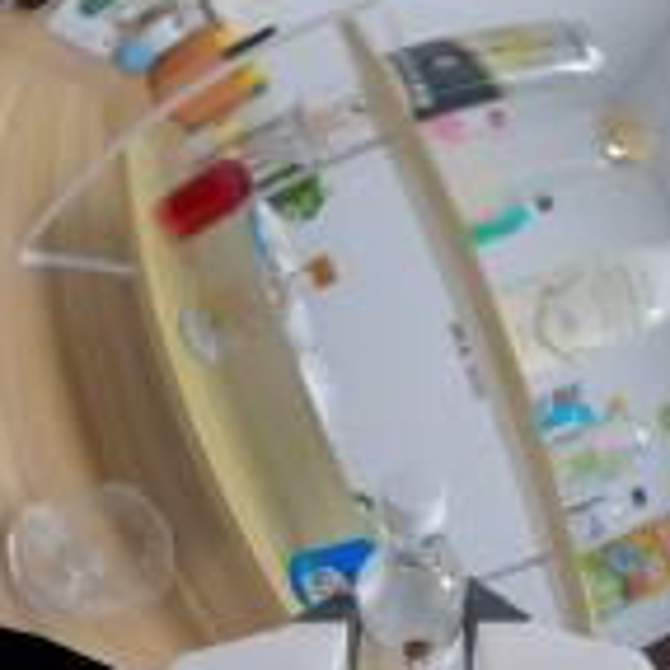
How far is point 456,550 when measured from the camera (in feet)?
6.347

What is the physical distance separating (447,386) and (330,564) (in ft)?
6.016

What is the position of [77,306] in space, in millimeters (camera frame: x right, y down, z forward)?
(-258, -36, 345)

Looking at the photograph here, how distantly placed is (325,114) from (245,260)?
1.256 m

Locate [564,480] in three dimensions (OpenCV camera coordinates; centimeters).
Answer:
(12.2, 7.7, 18.6)

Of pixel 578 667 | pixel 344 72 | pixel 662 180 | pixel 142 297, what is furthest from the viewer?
pixel 662 180

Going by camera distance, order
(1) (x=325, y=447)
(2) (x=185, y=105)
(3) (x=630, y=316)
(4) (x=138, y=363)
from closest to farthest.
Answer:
(3) (x=630, y=316) → (1) (x=325, y=447) → (4) (x=138, y=363) → (2) (x=185, y=105)

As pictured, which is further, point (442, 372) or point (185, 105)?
point (442, 372)

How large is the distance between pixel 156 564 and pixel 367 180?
84.49 inches

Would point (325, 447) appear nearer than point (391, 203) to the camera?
Yes

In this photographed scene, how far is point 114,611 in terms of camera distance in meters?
0.144

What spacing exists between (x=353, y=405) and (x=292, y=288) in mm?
1892

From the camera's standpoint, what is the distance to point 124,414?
1.175ft

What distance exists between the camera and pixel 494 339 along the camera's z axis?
0.177 metres

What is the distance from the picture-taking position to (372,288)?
6.770ft

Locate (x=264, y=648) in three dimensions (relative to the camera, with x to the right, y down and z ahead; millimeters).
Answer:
(-19, 68, 71)

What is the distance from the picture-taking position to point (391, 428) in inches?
79.92

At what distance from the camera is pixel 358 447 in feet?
6.807

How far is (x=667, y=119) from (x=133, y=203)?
7.504 feet

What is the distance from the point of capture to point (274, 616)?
1.327 feet

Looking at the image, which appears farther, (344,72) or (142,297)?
(344,72)

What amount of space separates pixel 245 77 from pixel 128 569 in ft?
2.543

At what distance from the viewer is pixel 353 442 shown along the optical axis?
6.829ft
